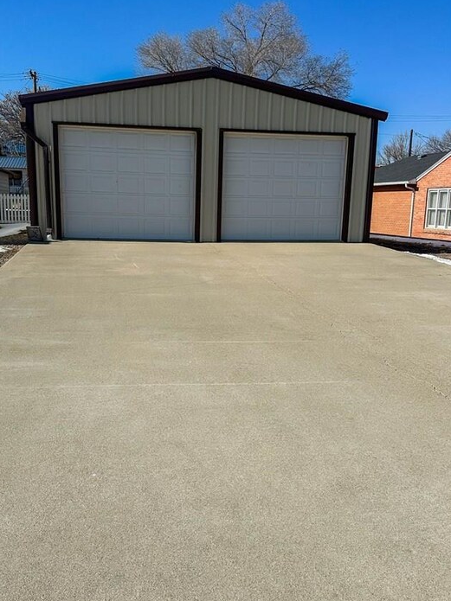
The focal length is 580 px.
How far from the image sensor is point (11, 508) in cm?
286

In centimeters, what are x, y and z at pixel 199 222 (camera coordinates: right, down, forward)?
(-71, -212, 1591)

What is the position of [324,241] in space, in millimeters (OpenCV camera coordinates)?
(2811, -1672, 16767)

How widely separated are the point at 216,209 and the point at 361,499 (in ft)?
43.9

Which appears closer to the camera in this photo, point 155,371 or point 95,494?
point 95,494

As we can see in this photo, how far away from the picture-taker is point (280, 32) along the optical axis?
37633 mm

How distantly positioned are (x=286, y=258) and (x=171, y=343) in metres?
7.49

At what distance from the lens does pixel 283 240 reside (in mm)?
16619

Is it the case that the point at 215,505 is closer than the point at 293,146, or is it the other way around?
the point at 215,505

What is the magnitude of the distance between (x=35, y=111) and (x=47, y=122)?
0.38 m

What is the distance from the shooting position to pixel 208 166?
15.7m

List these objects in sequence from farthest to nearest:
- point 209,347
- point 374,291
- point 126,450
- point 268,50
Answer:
point 268,50 → point 374,291 → point 209,347 → point 126,450

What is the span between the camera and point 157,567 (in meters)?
2.43

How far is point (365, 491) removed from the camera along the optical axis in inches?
124

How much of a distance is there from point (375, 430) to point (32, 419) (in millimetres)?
2383

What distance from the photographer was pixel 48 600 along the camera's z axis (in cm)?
221

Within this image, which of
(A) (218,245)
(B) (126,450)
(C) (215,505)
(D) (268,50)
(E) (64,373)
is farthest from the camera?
(D) (268,50)

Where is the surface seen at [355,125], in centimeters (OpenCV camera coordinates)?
(359, -483, 1644)

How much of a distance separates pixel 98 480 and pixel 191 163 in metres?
13.5

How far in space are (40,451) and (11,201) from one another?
23.8 m

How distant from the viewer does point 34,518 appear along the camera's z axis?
2.78 metres

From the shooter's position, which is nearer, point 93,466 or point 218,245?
point 93,466

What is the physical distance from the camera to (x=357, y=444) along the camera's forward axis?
148 inches
